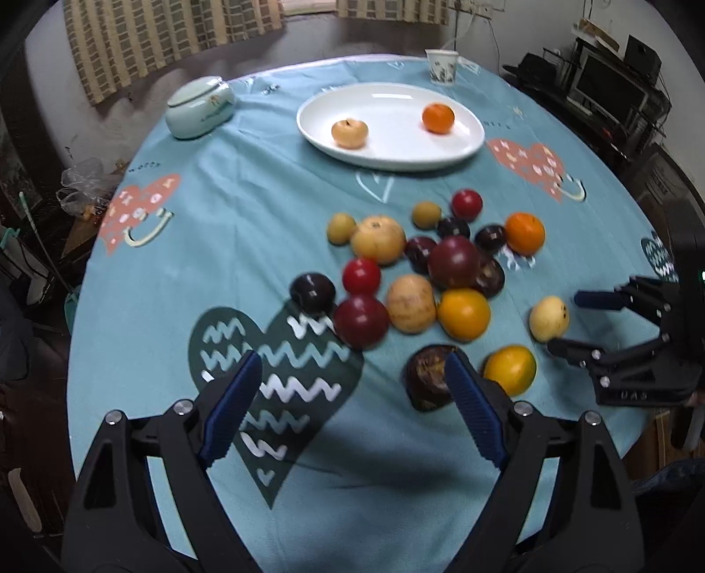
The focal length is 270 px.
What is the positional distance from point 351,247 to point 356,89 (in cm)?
32.3

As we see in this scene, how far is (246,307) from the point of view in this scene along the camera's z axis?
0.204 m

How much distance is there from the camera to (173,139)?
36.5cm

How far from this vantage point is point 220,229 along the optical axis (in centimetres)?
24.8

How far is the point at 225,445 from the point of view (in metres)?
0.069

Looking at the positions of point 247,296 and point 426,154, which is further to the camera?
point 426,154

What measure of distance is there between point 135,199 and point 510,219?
1.522 feet

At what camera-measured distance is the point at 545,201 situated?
0.271 meters

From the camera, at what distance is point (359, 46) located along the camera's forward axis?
82.3 centimetres

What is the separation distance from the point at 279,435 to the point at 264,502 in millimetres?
55

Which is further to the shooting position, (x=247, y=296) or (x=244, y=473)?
(x=247, y=296)

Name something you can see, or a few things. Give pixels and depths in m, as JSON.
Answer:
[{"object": "blue cloth", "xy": [220, 246], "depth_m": 0.237}, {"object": "dark brown fruit", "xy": [427, 375], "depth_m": 0.159}, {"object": "tan fruit", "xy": [350, 134], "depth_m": 0.283}, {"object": "big orange", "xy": [524, 233], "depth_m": 0.211}, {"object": "paper cup", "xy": [442, 66], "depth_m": 0.406}, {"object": "pale yellow spotted fruit", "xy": [549, 318], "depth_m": 0.165}]

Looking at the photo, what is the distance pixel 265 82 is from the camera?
0.463 metres

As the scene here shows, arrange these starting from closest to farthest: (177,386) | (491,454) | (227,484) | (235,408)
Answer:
(491,454) < (235,408) < (227,484) < (177,386)

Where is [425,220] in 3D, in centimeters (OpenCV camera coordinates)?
(6.6, -5.3, 23.4)

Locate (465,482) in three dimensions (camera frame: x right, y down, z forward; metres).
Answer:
(0.077, 0.138, 0.133)

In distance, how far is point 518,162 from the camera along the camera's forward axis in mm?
305
